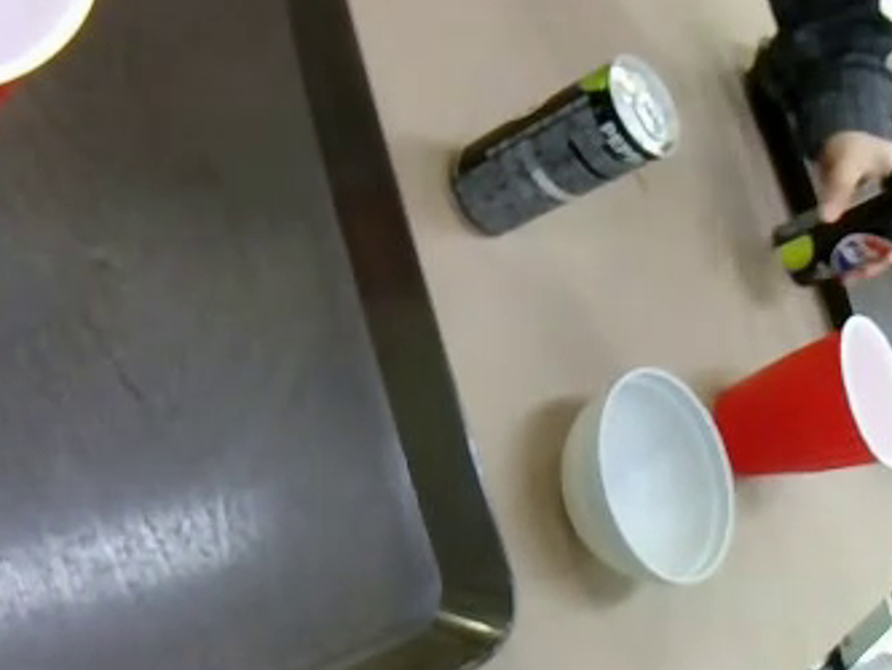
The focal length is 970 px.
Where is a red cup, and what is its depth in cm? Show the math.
Pixel: (829, 408)
Endpoints: (794, 352), (835, 468)
Apparent size = sqrt((835 - 794)**2 + (468 - 352)**2) = 123 px
Physical size ~ 7.4 cm
Distance from the camera = focal length * physical size / apparent size = 970 * 7.4 / 123 = 58.4 cm
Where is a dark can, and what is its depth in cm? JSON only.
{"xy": [606, 124], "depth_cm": 41.6}
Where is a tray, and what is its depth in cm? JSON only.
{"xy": [119, 481], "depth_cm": 31.9}
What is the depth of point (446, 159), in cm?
49.3
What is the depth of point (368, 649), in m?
0.388
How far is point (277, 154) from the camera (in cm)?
40.8
